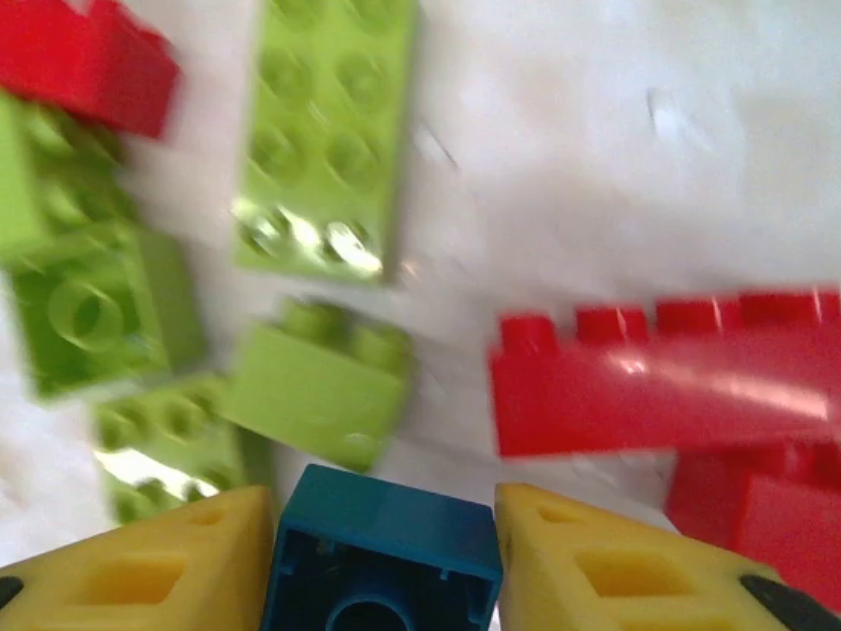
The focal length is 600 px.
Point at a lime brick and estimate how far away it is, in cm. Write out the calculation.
Pixel: (318, 198)
Opposite edges: (251, 111), (403, 127)
Apparent size = √((403 − 251)² + (127 − 111)²) = 153 px
Physical size ≈ 3.1 cm
Depth = focal length × physical size ÷ apparent size = 600 × 3.1 ÷ 153 = 12.2 cm
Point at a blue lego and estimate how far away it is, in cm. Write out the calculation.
Pixel: (382, 564)
Opposite edges: (273, 553), (498, 593)
Apparent size = √((498 − 273)² + (593 − 553)²) = 229 px
Physical size ≈ 3.1 cm
Depth = focal length × physical size ÷ apparent size = 600 × 3.1 ÷ 229 = 8.1 cm
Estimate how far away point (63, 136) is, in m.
0.12
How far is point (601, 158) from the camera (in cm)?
13.0
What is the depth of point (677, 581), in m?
0.07
